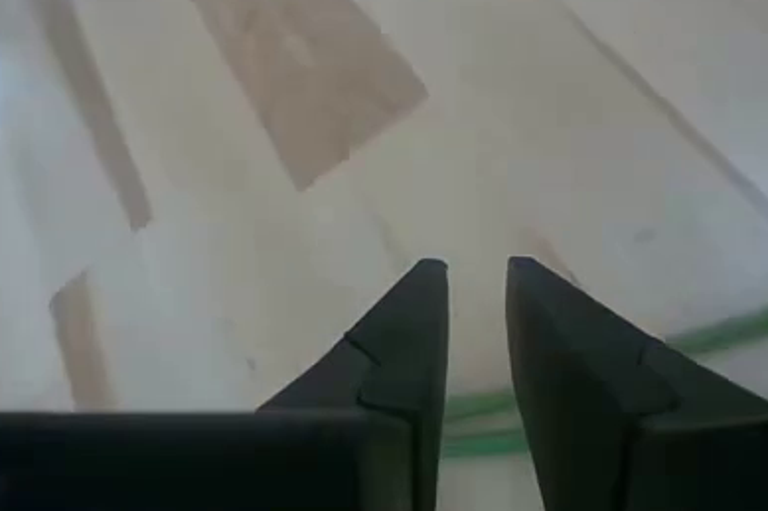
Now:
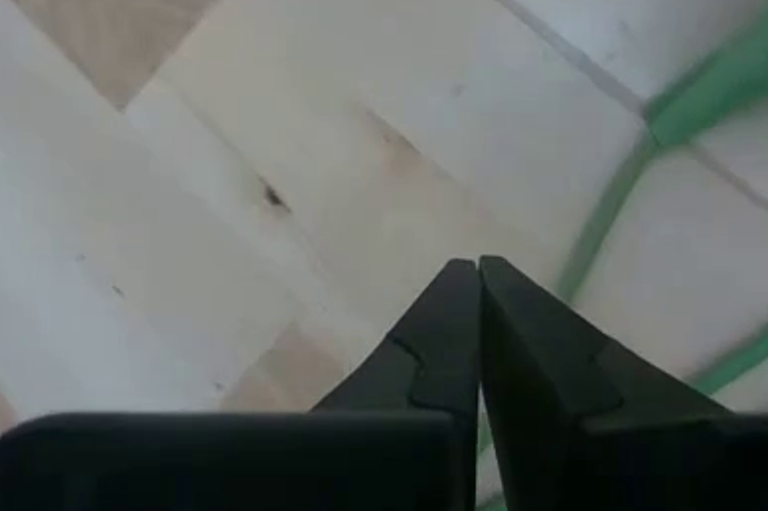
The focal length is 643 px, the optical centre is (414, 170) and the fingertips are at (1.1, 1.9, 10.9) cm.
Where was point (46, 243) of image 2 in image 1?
[202, 303]
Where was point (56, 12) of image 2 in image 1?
[269, 93]
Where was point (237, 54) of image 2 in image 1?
[421, 160]
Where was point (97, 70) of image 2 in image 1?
[290, 151]
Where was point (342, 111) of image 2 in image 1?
[512, 237]
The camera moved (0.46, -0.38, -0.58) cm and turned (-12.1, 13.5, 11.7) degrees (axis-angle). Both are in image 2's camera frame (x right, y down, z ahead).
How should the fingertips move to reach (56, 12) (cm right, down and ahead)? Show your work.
In image 1: (269, 93)
Lens distortion: small, but the shift is too small to rely on once the turn is undone
Estimated depth ~ 18.1 cm
Right of the camera = (x - centre x) * depth / focal length = (56 - 414) * 18.1 / 643 = -10.1 cm
Down from the camera = (y - centre y) * depth / focal length = (12 - 170) * 18.1 / 643 = -4.4 cm
Offset = (right, down, depth) - fingertips = (-10.1, -4.4, 18.1) - (1.1, 1.9, 10.9) = (-11.2, -6.3, 7.2) cm
Between the fingers? no
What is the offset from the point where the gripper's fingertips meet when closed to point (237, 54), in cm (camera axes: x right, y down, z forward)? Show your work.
In image 1: (421, 160)
Lens distortion: small
Corrected for the turn = (421, 160) rotated by (12.1, -13.5, -11.7) degrees = (249, 35)
Parallax in y = 35 - 54 = -19 px
Pixels from centre = 35 - 170 = -135 px
Depth = (focal length * move down - pixels from centre * move ahead) / parallax = (643 * (-0.38) - (-135) * (-0.58)) / (-19) = (-244.34 - 78.3) / (-19) = -322.64 / (-19) = 17.0 cm
Right of the camera = (x - centre x) * depth / focal length = (237 - 414) * 17.0 / 643 = -4.7 cm
Down from the camera = (y - centre y) * depth / focal length = (54 - 170) * 17.0 / 643 = -3.1 cm
Offset = (right, down, depth) - fingertips = (-4.7, -3.1, 17.0) - (1.1, 1.9, 10.9) = (-5.8, -5.0, 6.1) cm
Between the fingers? no
